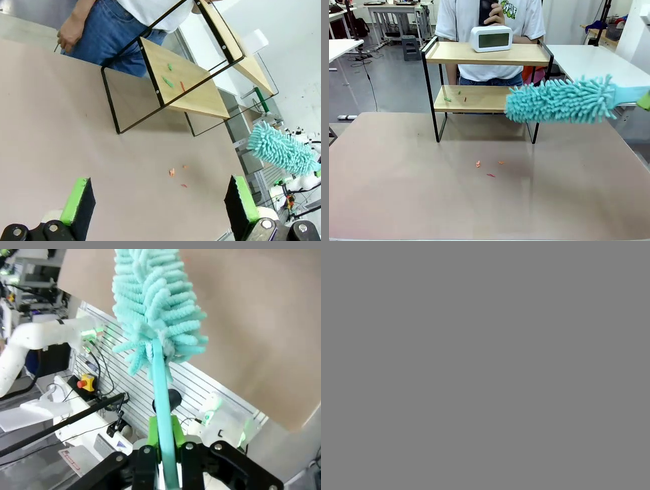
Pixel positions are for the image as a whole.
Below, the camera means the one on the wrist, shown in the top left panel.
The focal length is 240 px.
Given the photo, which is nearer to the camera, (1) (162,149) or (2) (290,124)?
(1) (162,149)

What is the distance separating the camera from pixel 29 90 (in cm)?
45.6

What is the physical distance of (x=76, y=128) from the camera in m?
0.52

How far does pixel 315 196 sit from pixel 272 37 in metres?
2.25

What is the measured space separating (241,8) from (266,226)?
254.5 centimetres

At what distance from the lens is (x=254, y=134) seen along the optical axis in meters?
0.67

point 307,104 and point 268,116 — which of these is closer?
point 268,116

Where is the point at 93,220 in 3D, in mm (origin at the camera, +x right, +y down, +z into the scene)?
(-131, 202, 444)

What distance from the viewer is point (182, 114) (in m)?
0.93

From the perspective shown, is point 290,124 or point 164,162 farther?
point 290,124

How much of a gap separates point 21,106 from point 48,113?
0.06m

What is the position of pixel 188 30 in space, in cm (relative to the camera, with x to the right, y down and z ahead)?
(19.5, -60.4, 155.7)

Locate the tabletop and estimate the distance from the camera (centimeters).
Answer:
(33, 136), 42.2 centimeters

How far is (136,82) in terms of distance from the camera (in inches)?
30.89

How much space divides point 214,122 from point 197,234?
587 mm

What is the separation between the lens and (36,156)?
0.41 meters

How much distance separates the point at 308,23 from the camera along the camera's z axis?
279.3cm

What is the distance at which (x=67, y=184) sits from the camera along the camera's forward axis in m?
0.44
